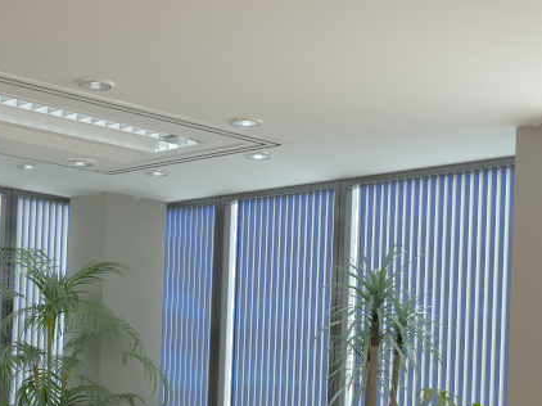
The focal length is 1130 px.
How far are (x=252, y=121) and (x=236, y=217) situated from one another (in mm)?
3352

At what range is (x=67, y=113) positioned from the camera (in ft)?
26.3

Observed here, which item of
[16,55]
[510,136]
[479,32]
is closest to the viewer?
[479,32]

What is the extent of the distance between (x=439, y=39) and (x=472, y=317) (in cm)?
368

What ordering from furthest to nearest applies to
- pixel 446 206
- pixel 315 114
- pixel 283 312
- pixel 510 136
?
pixel 283 312 → pixel 446 206 → pixel 510 136 → pixel 315 114

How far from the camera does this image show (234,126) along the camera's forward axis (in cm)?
825

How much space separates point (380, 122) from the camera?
26.4ft

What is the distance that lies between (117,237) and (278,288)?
1.73 meters

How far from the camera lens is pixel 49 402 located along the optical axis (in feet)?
33.4

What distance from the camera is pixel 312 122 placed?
8.09m

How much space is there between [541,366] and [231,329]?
13.4 ft

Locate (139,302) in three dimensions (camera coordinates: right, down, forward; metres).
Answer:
(-1.32, 1.00, 11.35)

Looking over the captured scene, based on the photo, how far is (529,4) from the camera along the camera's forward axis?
5.62 meters

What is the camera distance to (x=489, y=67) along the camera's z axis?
6.67 m

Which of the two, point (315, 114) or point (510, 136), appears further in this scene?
point (510, 136)

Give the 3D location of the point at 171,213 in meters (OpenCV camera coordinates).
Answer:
(-1.05, 0.11, 11.98)

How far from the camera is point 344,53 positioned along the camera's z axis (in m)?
6.43

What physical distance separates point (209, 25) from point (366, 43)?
863mm

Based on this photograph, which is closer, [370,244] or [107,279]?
[370,244]

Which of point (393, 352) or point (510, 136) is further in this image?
point (393, 352)

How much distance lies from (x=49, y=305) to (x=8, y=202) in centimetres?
140

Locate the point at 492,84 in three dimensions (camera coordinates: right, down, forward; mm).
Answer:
(1294, -682, 7025)

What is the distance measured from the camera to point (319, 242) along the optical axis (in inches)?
412
